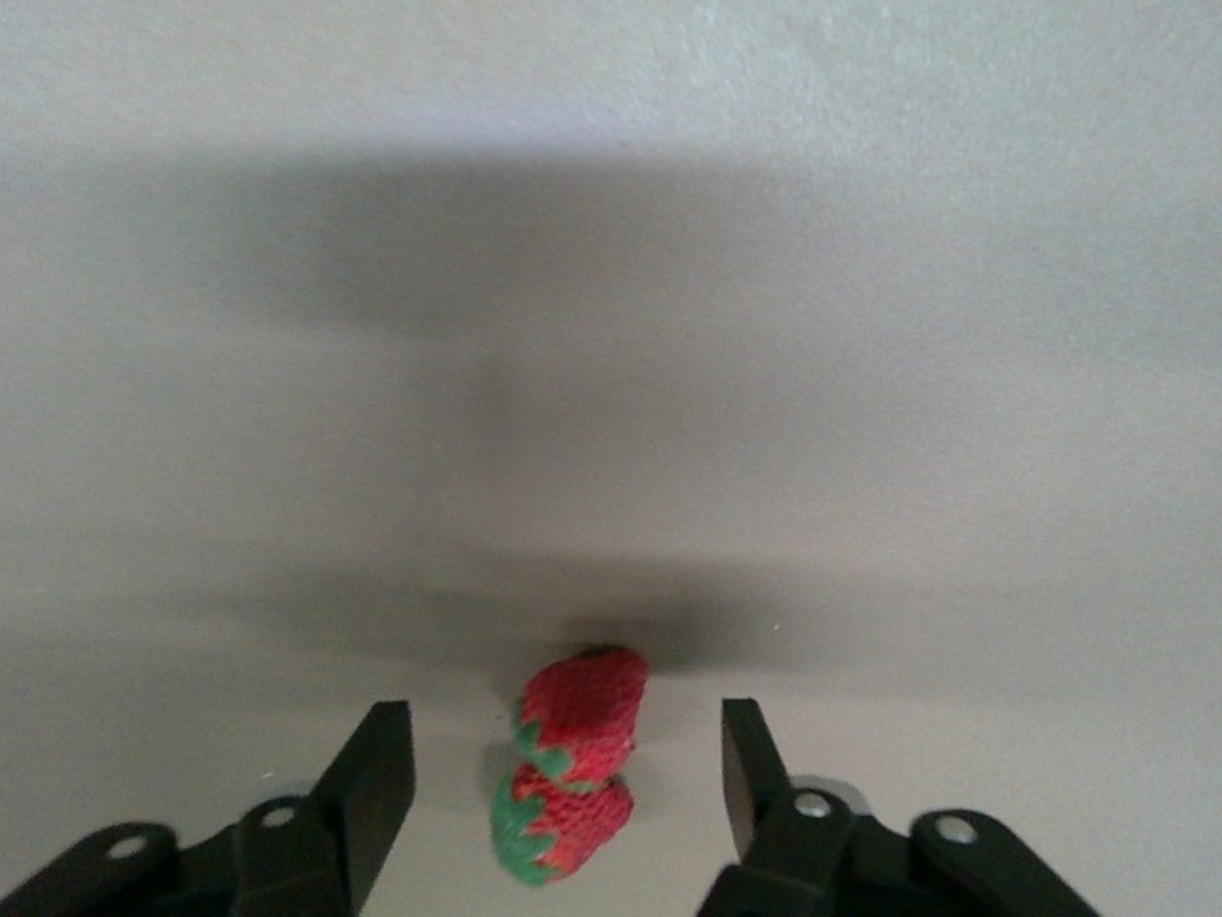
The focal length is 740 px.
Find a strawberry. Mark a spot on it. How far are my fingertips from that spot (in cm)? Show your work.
Where the fingertips would meet: pixel (567, 730), depth ≈ 16.4 cm
Strawberry: pixel (548, 830), depth ≈ 18.2 cm
Forward = object depth - fingertip depth = 18.2 - 16.4 = 1.8 cm
Right of the fingertips ≈ -0.6 cm
Down from the fingertips ≈ 3.2 cm
Total distance = √(forward² + right² + down²) = √(1.8² + (-0.6)² + 3.2²) = 3.7 cm
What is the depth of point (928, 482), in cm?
16.7
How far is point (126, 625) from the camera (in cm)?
19.3
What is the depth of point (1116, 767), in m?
0.20
